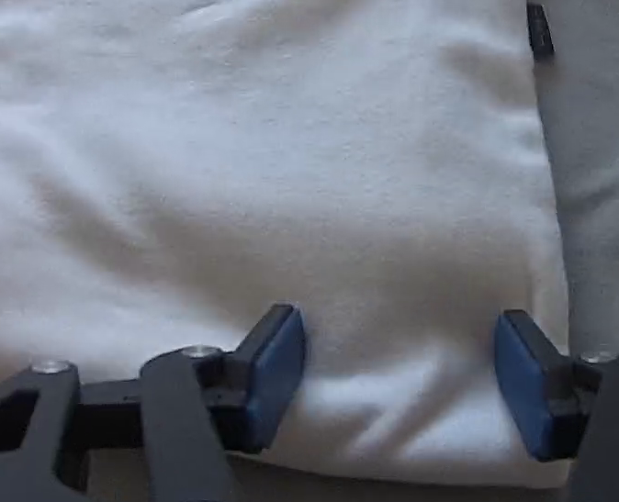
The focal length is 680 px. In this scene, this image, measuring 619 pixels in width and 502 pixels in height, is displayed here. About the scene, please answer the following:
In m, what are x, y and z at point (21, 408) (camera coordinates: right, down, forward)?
(-0.041, 0.023, 0.090)

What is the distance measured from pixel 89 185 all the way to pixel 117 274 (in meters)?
0.033

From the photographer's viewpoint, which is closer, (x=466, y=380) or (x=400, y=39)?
(x=466, y=380)

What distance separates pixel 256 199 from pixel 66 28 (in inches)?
5.02

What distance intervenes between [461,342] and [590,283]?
4.7 centimetres

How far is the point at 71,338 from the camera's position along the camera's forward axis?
0.541 ft

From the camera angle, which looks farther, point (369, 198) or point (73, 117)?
point (73, 117)

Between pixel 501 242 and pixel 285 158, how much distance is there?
0.217ft

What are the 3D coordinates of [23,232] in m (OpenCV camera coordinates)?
(-0.082, -0.003, 0.184)

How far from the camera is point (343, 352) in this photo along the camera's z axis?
0.527ft

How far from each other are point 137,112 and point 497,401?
0.142 metres

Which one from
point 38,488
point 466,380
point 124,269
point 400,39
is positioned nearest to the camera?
point 38,488

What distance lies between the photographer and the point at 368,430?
0.492 ft

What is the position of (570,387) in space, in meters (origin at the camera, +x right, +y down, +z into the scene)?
(0.040, 0.022, 0.099)

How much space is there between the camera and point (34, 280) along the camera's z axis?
0.176 meters

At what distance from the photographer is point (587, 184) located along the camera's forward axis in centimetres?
19.4

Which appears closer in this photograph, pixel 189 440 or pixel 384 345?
pixel 189 440

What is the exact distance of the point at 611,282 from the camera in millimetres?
177

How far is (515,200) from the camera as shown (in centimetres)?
17.3

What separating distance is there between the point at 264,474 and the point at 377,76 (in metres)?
0.123

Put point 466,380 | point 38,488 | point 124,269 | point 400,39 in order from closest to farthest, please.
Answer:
point 38,488 < point 466,380 < point 124,269 < point 400,39

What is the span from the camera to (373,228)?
0.177 m

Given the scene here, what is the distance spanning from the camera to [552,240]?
166mm
